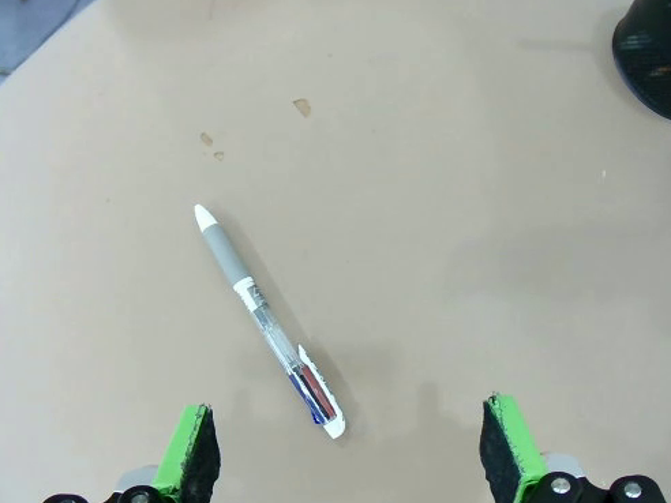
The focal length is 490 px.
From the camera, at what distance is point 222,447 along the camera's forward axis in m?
0.24

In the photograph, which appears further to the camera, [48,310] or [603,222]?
[48,310]

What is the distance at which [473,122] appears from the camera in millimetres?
253

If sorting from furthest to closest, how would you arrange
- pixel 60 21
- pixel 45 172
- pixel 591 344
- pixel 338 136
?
pixel 60 21, pixel 45 172, pixel 338 136, pixel 591 344

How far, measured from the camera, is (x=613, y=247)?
23.2 centimetres

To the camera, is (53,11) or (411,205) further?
(53,11)

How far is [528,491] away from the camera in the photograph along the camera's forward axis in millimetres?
100

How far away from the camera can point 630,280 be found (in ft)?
0.75

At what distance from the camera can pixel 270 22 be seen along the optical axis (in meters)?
0.28

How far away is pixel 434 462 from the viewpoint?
226 mm

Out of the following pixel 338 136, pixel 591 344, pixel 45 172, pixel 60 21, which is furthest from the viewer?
pixel 60 21

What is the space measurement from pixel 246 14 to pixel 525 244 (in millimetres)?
216

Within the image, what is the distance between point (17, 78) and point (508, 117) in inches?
13.62

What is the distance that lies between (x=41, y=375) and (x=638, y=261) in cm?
35.3

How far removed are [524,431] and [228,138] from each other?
22.0cm

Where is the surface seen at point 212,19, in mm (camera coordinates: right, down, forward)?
(-79, -150, 288)

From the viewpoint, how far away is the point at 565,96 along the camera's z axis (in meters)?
0.25

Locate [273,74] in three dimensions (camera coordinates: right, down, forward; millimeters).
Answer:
(-36, -103, 274)

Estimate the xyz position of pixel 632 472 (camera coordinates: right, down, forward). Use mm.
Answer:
(157, 114, 209)

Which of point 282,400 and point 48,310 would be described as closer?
point 282,400

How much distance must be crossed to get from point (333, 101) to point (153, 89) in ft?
0.38

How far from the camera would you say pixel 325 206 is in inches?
10.09

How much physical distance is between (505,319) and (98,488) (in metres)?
0.25
